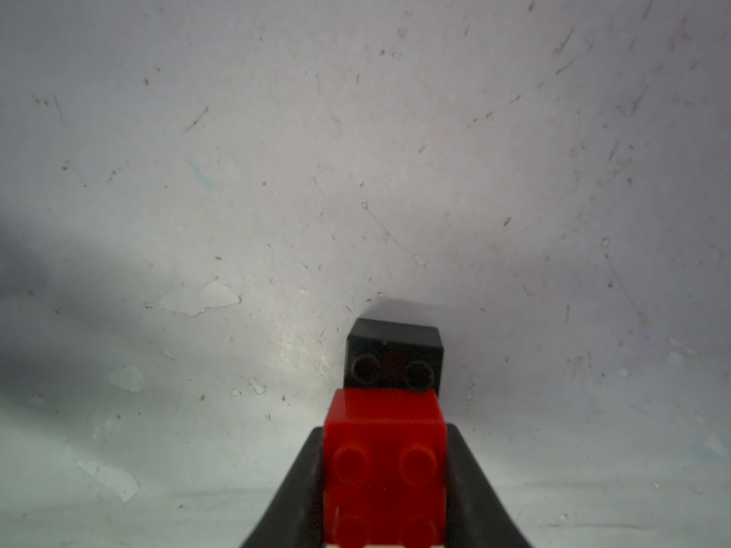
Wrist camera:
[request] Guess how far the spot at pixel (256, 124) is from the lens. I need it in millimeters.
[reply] 113
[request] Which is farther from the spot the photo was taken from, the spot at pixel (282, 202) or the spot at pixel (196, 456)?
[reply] spot at pixel (196, 456)
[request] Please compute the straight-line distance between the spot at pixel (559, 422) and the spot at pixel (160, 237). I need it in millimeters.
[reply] 169
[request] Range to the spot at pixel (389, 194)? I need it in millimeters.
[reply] 111
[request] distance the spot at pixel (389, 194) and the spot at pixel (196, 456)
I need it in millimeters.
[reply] 132
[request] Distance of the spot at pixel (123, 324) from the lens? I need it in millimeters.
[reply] 132
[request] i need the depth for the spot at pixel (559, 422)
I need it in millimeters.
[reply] 115
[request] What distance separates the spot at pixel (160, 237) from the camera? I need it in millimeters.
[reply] 124
